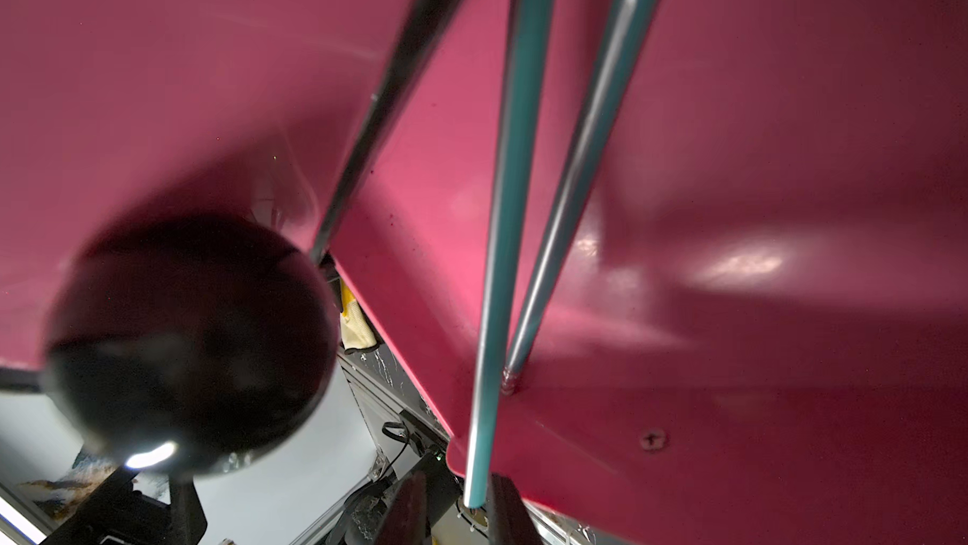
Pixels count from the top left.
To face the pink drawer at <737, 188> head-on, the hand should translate 1.9 inches right and 2.9 inches up.
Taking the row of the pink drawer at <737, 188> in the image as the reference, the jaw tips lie below it.
